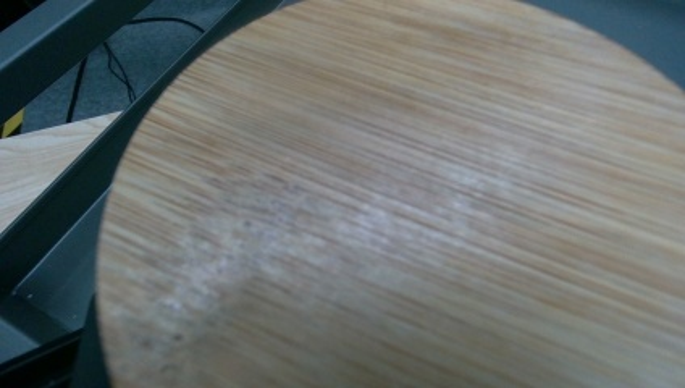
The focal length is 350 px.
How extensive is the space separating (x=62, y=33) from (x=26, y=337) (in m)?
0.09

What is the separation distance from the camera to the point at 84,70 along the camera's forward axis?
4.150 feet

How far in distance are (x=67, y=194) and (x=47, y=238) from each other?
0.055ft

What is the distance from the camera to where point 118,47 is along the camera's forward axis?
1.33m

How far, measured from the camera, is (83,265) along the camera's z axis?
0.410ft

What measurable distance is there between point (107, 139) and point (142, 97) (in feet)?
0.07

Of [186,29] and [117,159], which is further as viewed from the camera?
[186,29]

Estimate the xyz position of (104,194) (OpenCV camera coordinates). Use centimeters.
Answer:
(-9.4, 0.0, 13.8)

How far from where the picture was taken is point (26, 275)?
0.398ft

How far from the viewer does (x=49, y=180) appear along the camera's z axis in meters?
0.28

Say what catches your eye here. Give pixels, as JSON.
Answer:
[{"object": "round lid", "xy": [404, 201]}]

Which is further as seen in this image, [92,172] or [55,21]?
[92,172]

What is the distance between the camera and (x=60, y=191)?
124mm

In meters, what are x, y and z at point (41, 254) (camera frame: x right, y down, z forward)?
(-0.108, 0.021, 0.124)

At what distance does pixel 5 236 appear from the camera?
113mm

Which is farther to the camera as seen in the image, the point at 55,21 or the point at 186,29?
the point at 186,29

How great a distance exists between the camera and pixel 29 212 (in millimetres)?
117
